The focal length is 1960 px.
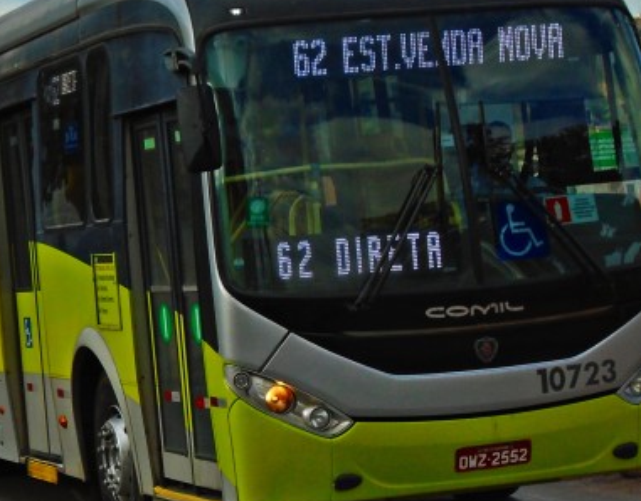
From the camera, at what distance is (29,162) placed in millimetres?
12722

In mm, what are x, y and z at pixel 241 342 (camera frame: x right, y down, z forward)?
(-378, 439, 9371)

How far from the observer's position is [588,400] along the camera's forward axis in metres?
9.74

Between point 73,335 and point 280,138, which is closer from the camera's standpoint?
point 280,138

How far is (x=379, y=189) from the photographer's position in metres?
9.53

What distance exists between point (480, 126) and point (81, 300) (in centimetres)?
304

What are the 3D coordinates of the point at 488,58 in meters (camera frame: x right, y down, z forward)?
(0.85, -0.97, 9.88)

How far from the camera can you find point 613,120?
10006 mm

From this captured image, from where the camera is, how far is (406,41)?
9.79 metres

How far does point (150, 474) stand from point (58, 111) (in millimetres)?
2546

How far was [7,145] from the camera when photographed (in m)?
13.2

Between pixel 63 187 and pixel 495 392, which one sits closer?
pixel 495 392

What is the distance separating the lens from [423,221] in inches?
376

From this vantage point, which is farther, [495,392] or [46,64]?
[46,64]

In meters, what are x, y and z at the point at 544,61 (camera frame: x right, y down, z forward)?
(1.13, -0.96, 9.97)

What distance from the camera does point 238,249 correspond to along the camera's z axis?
31.2 ft

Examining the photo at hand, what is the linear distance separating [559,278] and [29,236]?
4337mm

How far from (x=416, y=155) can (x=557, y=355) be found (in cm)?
120

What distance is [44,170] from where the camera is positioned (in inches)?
484

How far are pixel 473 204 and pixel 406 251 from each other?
0.42 metres

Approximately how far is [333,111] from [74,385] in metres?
3.15
